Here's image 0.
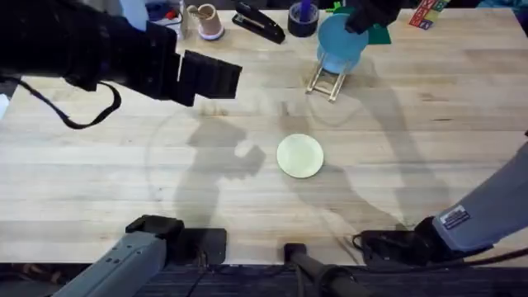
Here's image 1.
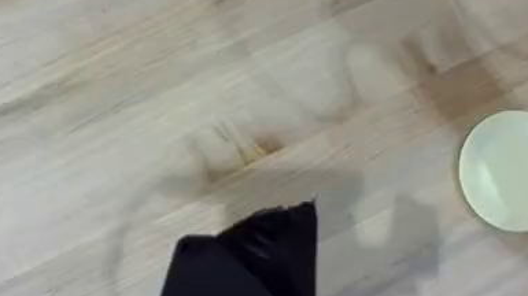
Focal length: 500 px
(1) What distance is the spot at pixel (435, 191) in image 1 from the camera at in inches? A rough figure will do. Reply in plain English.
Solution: From where the picture was taken, the spot at pixel (435, 191) in image 1 is about 18 inches away.
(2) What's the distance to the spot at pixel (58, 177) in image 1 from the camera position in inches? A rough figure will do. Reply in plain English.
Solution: The depth of the spot at pixel (58, 177) in image 1 is 18 inches.
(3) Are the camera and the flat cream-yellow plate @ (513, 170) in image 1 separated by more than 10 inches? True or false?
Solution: true
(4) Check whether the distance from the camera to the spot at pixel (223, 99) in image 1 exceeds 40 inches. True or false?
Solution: false
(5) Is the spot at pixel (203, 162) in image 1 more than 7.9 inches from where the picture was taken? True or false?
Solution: true
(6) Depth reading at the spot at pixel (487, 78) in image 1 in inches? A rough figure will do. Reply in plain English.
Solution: The spot at pixel (487, 78) in image 1 appears at a camera distance of 18 inches.
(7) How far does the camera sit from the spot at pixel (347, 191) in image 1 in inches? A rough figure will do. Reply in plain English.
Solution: The depth of the spot at pixel (347, 191) in image 1 is 18 inches.
